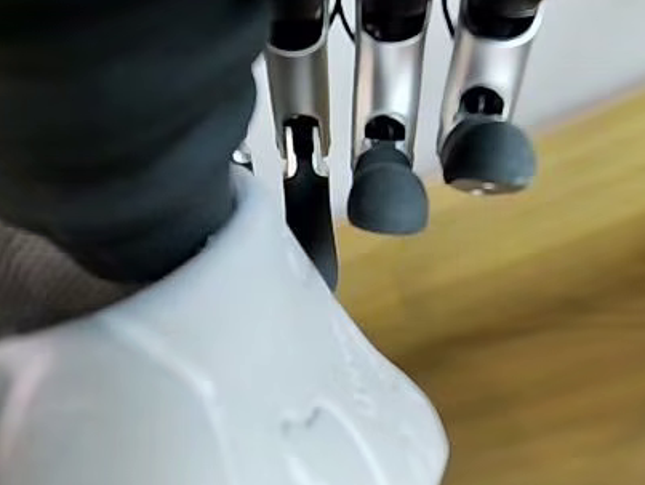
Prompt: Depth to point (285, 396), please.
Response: 79 mm

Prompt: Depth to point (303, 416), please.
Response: 81 mm

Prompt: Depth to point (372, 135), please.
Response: 133 mm

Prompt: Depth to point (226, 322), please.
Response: 72 mm

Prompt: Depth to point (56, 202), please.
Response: 59 mm

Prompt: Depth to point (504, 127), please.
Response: 119 mm

